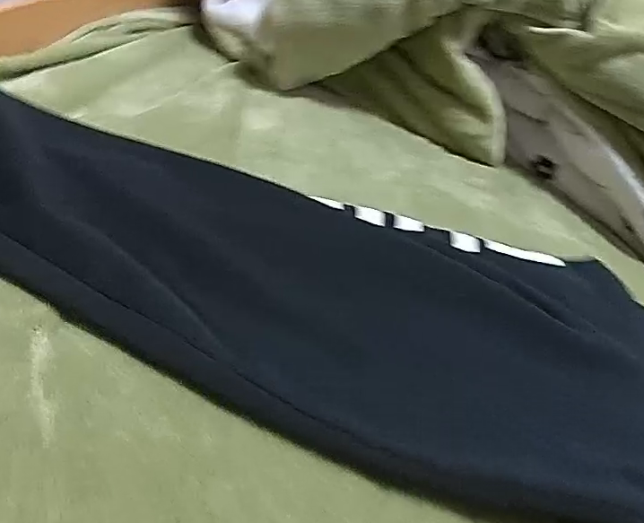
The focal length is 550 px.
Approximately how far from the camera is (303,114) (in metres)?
0.444

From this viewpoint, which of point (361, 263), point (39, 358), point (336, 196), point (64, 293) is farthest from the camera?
point (336, 196)

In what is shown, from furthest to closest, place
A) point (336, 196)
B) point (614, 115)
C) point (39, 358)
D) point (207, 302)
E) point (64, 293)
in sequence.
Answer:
point (614, 115)
point (336, 196)
point (207, 302)
point (64, 293)
point (39, 358)

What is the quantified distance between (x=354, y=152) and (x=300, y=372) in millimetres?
247

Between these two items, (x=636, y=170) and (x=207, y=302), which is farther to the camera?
(x=636, y=170)

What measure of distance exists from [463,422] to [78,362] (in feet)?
0.486

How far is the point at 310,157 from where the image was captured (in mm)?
380

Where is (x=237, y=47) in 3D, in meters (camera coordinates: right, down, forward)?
(-0.073, -0.205, 0.491)

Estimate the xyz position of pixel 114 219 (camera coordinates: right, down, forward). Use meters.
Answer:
(-0.093, -0.022, 0.239)

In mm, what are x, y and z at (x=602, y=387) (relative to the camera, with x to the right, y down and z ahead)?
(141, 55, 245)

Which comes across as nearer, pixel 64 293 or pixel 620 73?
pixel 64 293

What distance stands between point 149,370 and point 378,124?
0.364 metres

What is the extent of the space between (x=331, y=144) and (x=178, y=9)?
0.987 ft

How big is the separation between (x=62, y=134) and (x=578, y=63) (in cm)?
42.8

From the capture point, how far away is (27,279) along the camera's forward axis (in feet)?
0.656

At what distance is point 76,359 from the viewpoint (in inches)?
7.18

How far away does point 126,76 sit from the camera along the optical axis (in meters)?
0.405

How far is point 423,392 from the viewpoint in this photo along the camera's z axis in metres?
0.214

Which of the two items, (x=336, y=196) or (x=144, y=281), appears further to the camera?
(x=336, y=196)

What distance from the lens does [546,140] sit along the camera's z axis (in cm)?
53.6

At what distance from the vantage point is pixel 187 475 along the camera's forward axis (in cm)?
16.1

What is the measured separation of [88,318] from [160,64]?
32.2 centimetres

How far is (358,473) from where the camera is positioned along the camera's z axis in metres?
0.186
